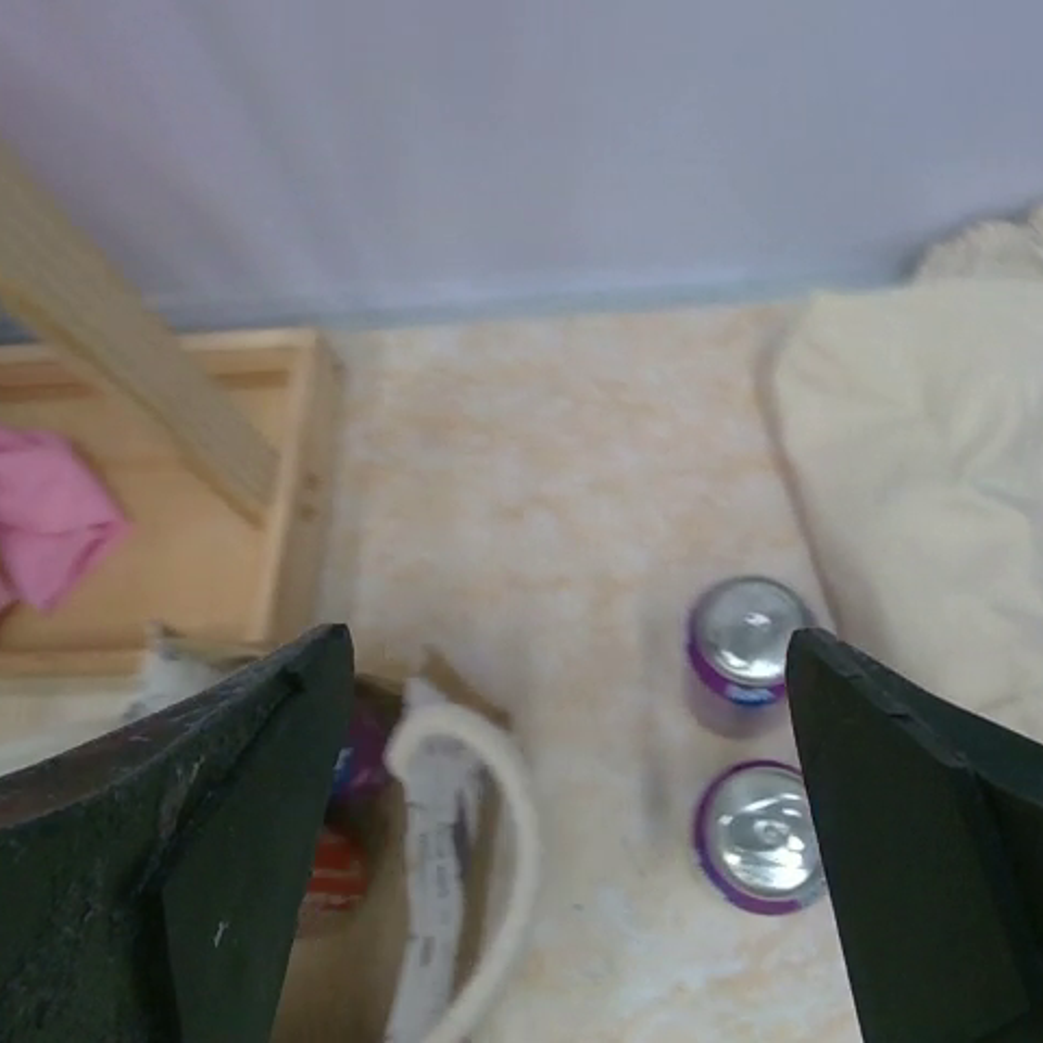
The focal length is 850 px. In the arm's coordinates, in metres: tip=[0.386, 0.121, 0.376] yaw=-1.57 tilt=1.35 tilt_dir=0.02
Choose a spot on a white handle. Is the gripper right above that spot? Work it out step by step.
White handle: pixel (426, 722)
Where the gripper would land: (644, 866)
Error right in the picture ≈ -0.072 m
Error up in the picture ≈ 0.030 m
Picture right, in the arm's axes = (cos(yaw), sin(yaw)) = (cos(-1.57), sin(-1.57)) = (0.001, -1.000)
Picture up, in the arm's axes = (-sin(yaw), cos(yaw)) = (1.000, 0.001)
Move = error right × picture right + error up × picture up = -0.072 × (0.001, -1.000) + 0.030 × (1.000, 0.001) = (0.030, 0.072) m
New position = tip + move = (0.386, 0.121) + (0.030, 0.072) = (0.416, 0.193) m
Length of the move = √(0.030² + 0.072²) = 0.078 m
Lined up (within 0.02 m)? 0.078 ≥ 0.02, so no
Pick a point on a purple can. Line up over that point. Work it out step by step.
Purple can: pixel (755, 835)
Where the gripper would land: (644, 866)
Error right in the picture ≈ 0.051 m
Error up in the picture ≈ 0.000 m
Picture right, in the arm's axes = (cos(yaw), sin(yaw)) = (cos(-1.57), sin(-1.57)) = (0.001, -1.000)
Picture up, in the arm's axes = (-sin(yaw), cos(yaw)) = (1.000, 0.001)
Move = error right × picture right + error up × picture up = 0.051 × (0.001, -1.000) + 0.000 × (1.000, 0.001) = (0.000, -0.051) m
New position = tip + move = (0.386, 0.121) + (0.000, -0.051) = (0.386, 0.070) m
Length of the move = √(0.000² + (-0.051)²) = 0.051 m
Lined up before moving (within 0.02 m)? 0.051 ≥ 0.02, so no
